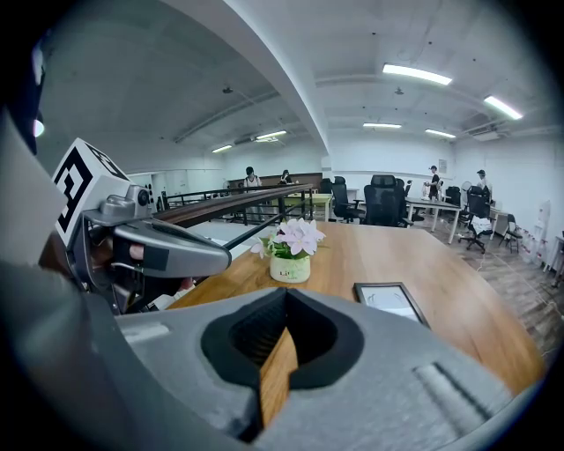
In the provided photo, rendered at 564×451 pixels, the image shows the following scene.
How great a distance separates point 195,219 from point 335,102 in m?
4.59

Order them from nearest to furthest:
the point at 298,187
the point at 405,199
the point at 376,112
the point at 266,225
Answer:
the point at 266,225 < the point at 298,187 < the point at 405,199 < the point at 376,112

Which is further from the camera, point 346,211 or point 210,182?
point 210,182

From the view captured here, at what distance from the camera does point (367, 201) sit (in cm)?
166.0

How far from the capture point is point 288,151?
5.38 meters

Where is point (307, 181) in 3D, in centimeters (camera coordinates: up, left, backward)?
(173.5, -89.6, -546.4)

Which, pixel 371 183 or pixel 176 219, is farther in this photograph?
pixel 371 183

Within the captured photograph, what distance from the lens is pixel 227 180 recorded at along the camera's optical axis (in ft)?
21.15

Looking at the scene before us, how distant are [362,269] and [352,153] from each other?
559.0 centimetres

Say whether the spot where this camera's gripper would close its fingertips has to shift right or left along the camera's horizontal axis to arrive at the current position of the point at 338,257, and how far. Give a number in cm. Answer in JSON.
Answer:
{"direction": "right", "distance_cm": 21.2}

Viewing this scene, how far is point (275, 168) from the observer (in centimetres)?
570.7

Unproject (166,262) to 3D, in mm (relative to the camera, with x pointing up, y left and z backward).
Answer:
(-31, 92, -79)

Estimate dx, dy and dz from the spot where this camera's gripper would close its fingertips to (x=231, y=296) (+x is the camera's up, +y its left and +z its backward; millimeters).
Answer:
(-148, 140, -209)

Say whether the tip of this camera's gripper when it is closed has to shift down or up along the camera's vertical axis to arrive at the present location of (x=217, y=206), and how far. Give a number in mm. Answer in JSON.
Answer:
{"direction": "up", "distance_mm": 118}

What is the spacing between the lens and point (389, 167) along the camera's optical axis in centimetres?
415.8

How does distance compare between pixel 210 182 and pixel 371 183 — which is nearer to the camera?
pixel 371 183

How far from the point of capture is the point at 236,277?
392mm

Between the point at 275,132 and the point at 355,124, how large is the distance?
3.02 m

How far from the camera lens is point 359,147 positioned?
443.0 centimetres

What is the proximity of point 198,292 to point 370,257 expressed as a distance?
0.61 m

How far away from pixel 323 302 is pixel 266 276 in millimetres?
356

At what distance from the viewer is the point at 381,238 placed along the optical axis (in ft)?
2.04

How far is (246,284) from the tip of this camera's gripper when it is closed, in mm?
308

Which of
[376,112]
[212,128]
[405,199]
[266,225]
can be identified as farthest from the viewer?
[212,128]

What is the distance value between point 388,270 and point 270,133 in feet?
17.94

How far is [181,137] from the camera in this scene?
4.06m

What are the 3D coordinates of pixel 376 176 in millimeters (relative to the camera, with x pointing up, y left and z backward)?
(636, -1274, -1605)
